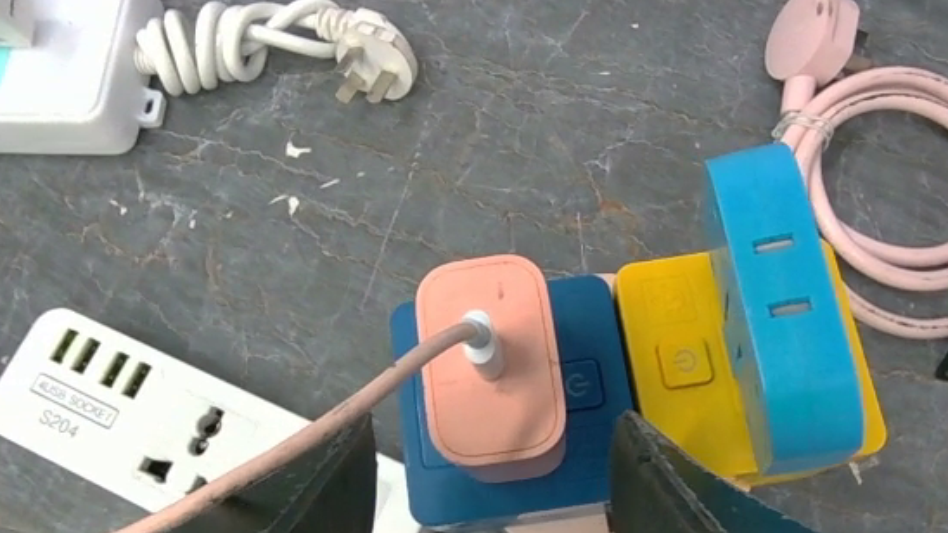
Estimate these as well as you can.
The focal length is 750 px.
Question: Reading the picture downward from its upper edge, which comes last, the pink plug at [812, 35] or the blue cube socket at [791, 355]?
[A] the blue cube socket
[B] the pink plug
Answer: A

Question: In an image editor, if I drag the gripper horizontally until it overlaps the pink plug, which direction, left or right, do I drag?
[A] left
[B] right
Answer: B

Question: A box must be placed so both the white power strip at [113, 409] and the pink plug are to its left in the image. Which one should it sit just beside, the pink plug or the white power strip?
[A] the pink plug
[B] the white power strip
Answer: A

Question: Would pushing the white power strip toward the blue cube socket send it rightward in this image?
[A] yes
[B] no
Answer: A

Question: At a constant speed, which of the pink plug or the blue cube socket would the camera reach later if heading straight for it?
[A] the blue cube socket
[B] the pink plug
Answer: B

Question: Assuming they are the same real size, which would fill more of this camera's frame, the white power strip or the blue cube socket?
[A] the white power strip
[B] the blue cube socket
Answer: B

